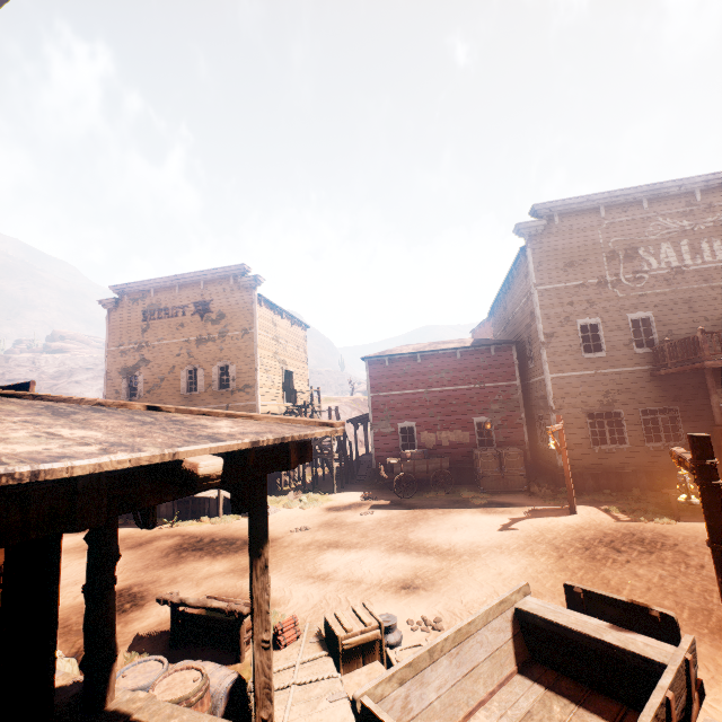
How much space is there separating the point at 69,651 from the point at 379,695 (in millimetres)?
7052

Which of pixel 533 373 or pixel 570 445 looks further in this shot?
pixel 533 373

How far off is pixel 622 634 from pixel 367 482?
18.1 metres

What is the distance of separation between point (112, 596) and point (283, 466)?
281 centimetres

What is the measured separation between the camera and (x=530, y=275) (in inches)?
651

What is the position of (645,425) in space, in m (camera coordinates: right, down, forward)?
(11.72, 2.67, 14.86)

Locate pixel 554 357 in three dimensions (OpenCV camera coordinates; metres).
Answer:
(8.51, -0.17, 15.88)

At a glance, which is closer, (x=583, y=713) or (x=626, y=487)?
(x=583, y=713)

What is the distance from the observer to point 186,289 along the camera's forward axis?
21.5 meters

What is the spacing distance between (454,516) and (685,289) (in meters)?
13.6

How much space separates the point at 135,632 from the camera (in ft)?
23.2

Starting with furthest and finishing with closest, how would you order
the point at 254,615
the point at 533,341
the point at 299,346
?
the point at 299,346 → the point at 533,341 → the point at 254,615

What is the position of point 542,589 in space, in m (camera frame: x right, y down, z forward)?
(3.81, 4.81, 7.59)

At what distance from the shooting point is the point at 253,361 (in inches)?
785

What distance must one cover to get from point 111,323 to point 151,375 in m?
4.62

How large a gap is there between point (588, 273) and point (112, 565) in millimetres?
18684

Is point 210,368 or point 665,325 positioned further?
point 210,368

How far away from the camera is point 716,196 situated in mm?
15375

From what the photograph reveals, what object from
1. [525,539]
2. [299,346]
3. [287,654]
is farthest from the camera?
[299,346]

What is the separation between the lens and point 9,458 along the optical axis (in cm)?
132

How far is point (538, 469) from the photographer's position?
63.0ft

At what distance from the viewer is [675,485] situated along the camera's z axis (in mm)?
14203

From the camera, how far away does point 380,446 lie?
19.8 meters
